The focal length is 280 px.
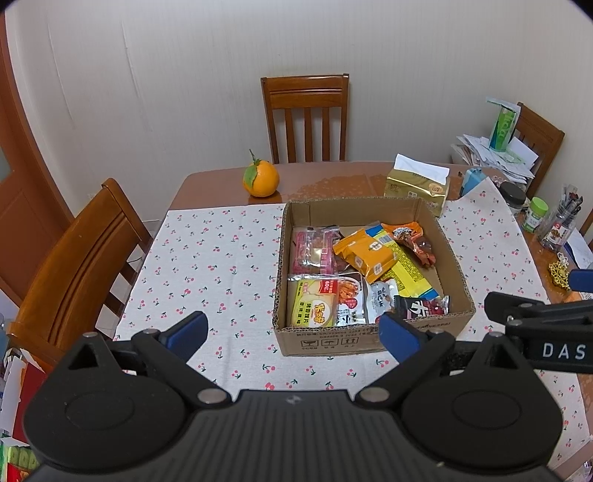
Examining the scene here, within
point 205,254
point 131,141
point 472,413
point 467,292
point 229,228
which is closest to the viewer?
point 472,413

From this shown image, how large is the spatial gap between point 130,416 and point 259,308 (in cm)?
37.0

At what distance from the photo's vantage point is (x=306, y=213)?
0.49m

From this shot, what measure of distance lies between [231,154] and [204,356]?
1228 millimetres

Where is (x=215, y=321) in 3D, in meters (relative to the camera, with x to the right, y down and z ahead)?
(-0.119, 0.109, 0.398)

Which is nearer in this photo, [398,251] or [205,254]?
[398,251]

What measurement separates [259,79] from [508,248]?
117.7 centimetres

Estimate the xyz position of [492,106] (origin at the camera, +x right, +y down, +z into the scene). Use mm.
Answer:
(1087, -780, 1071)

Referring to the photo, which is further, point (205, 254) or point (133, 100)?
point (133, 100)

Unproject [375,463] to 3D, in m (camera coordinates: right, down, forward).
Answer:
(0.015, 0.040, 0.038)

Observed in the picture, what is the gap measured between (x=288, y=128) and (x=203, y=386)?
50.35 inches

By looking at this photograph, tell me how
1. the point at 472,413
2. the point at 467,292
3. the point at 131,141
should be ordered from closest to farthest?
the point at 472,413, the point at 467,292, the point at 131,141

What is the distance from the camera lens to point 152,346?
0.08 metres

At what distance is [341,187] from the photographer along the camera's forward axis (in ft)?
2.05

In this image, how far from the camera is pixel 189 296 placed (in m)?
0.43

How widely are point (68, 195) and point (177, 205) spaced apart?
5.485 feet

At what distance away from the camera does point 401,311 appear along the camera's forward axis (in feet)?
1.12

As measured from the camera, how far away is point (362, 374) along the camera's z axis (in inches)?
12.88

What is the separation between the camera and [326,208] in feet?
1.59

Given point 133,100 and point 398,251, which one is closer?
point 398,251

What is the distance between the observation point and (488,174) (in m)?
0.66

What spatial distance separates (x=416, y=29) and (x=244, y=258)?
1260 millimetres

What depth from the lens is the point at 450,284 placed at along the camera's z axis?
14.14 inches
